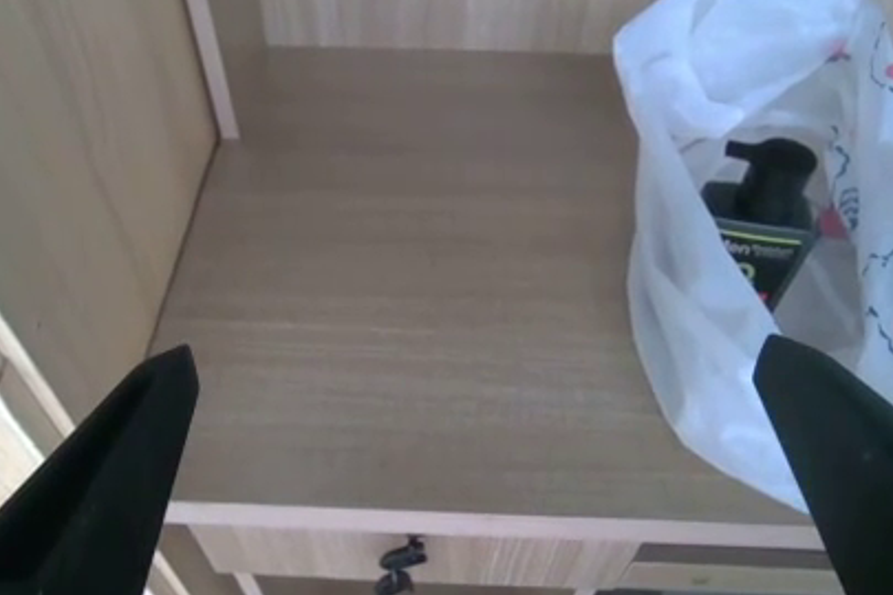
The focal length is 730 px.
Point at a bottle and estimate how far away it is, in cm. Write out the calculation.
Pixel: (761, 208)
Edge pixels: (710, 183), (813, 242)
Span in pixels = √((813 - 710)² + (242 - 183)²) = 119 px
Physical span ≈ 6.4 cm
Depth = focal length × physical span / span in pixels = 730 × 6.4 / 119 = 39.3 cm
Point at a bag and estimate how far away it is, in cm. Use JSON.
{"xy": [750, 62], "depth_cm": 50.4}
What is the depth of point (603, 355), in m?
0.46
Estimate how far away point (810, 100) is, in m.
0.50
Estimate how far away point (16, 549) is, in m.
0.09
